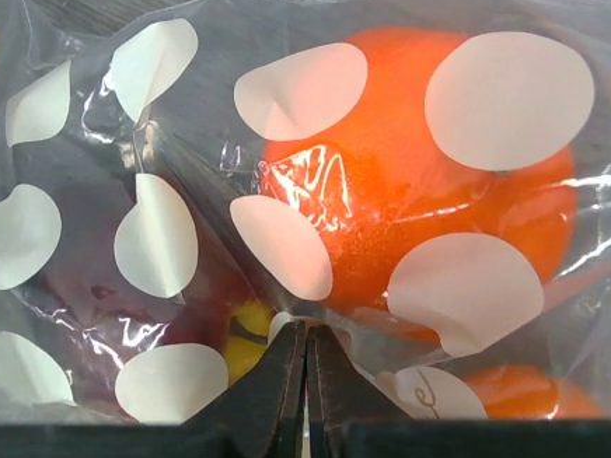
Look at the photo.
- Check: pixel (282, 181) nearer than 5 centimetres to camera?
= No
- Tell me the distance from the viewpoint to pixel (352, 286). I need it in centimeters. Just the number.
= 11.9
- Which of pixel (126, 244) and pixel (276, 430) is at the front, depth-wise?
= pixel (276, 430)
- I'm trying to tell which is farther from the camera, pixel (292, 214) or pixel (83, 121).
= pixel (83, 121)
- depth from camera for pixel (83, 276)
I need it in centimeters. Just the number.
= 13.6
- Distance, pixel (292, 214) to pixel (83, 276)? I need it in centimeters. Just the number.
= 5.6
